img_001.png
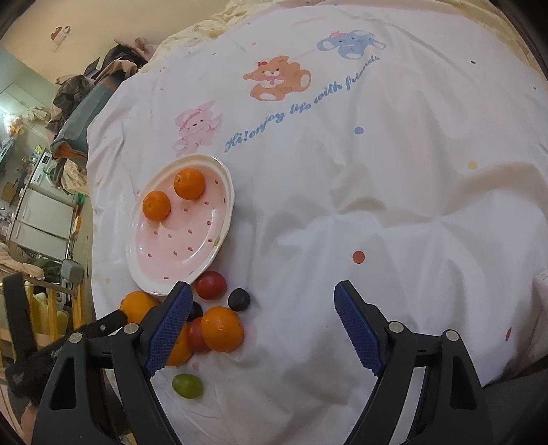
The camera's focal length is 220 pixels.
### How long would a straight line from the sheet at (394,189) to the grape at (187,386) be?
About 27.8 cm

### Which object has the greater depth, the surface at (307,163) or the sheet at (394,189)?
The surface at (307,163)

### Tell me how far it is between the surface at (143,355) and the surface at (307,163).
About 22.1 cm

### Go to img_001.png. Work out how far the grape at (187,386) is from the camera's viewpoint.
About 15.8 cm

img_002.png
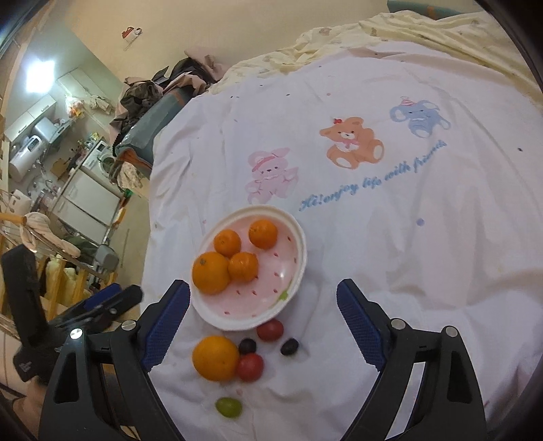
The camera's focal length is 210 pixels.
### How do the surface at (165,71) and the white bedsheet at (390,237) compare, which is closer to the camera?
The white bedsheet at (390,237)

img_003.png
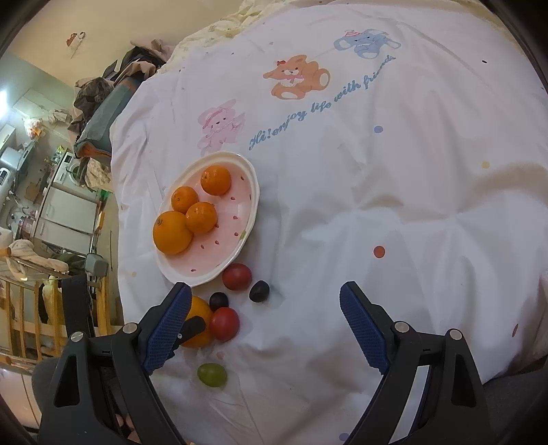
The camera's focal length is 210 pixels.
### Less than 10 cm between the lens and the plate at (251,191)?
Nope

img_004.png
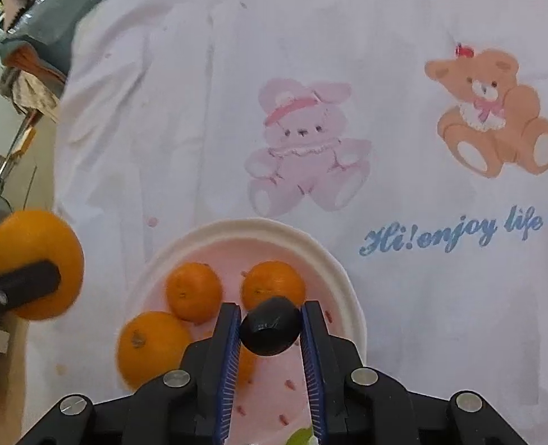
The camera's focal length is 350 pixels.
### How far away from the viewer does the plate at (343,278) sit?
About 21.3 cm

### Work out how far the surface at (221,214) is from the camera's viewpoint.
About 29.1 cm

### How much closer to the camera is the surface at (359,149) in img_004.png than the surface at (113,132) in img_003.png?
20.6 cm

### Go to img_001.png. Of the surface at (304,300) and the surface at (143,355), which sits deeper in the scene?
The surface at (304,300)

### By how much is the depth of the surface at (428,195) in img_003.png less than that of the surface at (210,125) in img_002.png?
49.9 cm

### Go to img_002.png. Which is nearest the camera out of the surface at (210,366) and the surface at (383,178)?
The surface at (210,366)

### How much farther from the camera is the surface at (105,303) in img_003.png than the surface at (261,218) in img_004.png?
82.9 cm

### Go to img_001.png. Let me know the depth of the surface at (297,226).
About 20.8 cm

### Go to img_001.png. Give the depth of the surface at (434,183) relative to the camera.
About 16.2 cm

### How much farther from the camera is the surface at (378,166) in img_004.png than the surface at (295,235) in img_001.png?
4.8 cm

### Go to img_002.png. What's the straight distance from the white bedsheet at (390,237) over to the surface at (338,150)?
About 18.5 cm

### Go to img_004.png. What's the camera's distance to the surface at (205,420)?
About 6.6 cm

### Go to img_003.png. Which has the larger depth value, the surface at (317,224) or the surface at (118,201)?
The surface at (118,201)

